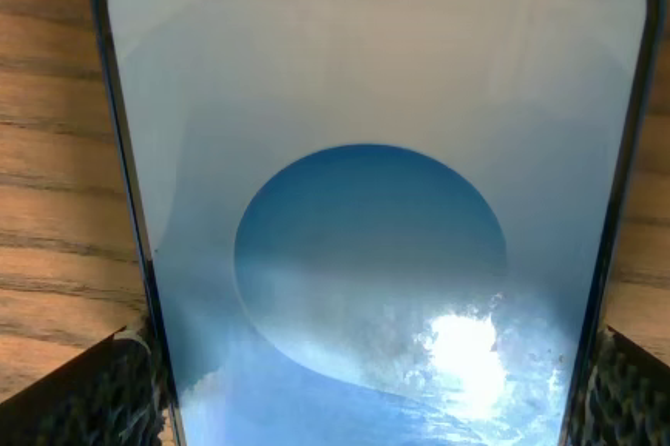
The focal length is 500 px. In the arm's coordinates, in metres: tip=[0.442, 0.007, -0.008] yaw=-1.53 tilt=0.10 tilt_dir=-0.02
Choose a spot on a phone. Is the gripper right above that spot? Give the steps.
Phone: at (378, 84)
Spot straight below the gripper: (372, 352)
Error right in the image ~ 0.000 m
Error up in the image ~ 0.052 m
Image right, in the arm's axes = (cos(yaw), sin(yaw)) = (cos(-1.53), sin(-1.53)) = (0.041, -0.999)
Image up, in the arm's axes = (-sin(yaw), cos(yaw)) = (0.999, 0.041)
Move = error right * image right + error up * image up = 0.000 * (0.041, -0.999) + 0.052 * (0.999, 0.041) = (0.052, 0.002) m
Target = tip + move = (0.442, 0.007) + (0.052, 0.002) = (0.494, 0.009) m
Distance to move = sqrt(0.052**2 + 0.002**2) = 0.052 m
Lined up (within 0.02 m)? 0.052 >= 0.02, so no
